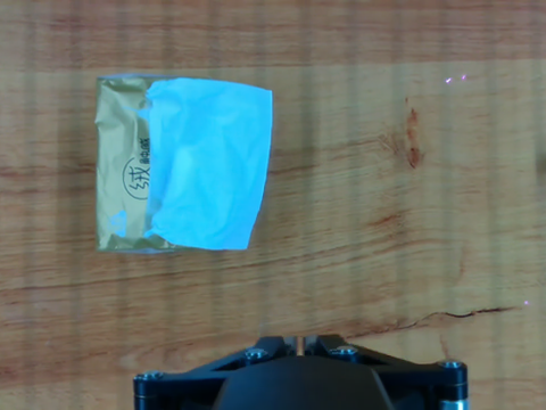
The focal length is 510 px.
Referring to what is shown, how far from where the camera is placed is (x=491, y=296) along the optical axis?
1.412 feet

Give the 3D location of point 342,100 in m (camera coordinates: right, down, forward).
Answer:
(0.061, -0.091, 0.447)

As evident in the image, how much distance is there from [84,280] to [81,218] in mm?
54

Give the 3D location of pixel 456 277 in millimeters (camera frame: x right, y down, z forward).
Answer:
(158, 62, 433)

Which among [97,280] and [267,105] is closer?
[267,105]

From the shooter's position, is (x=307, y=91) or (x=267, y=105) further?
(x=307, y=91)

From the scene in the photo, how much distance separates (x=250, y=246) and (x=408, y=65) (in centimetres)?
20.9

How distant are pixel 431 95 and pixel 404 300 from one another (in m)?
0.179

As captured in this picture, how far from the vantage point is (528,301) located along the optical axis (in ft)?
1.405

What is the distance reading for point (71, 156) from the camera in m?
0.457

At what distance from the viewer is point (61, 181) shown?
17.98 inches

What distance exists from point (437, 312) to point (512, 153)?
6.00 inches

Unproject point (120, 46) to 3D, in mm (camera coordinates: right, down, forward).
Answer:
(-133, -138, 460)

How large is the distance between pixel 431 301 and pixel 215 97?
0.809ft

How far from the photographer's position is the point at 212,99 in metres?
0.396

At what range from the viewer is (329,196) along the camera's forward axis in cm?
44.4

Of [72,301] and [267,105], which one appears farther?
[72,301]

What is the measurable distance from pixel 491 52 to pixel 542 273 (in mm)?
196

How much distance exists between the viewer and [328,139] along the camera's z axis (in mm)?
446

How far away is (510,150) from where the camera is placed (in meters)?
0.435

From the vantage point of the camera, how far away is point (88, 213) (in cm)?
45.4
